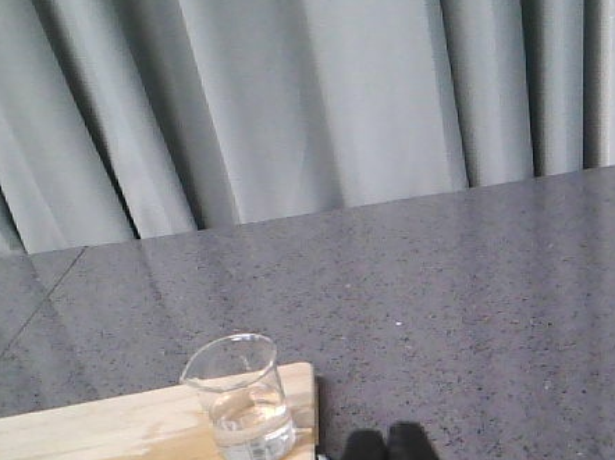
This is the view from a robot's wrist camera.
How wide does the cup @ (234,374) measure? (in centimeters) 4.1 centimeters
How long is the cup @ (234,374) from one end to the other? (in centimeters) 7.6 centimeters
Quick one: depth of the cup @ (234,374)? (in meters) 0.374 meters
